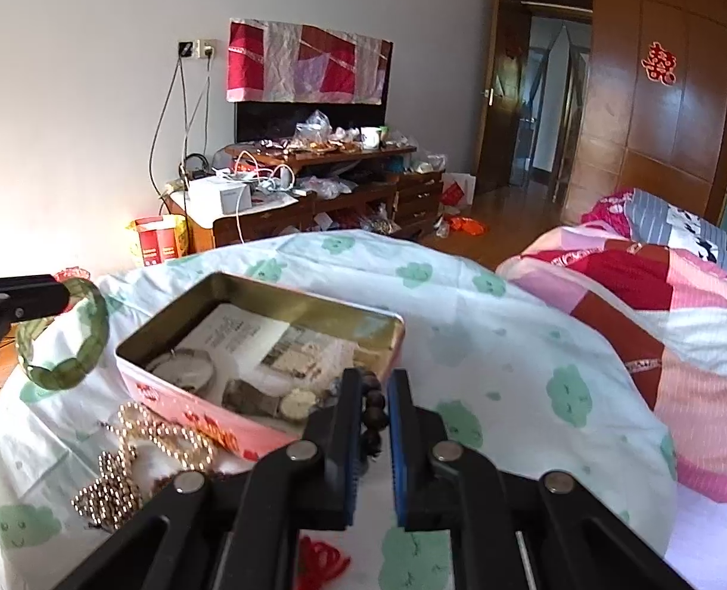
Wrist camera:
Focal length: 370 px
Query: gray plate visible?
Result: no
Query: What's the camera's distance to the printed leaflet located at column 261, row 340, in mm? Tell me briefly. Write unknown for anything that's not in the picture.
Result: Approximately 331 mm.
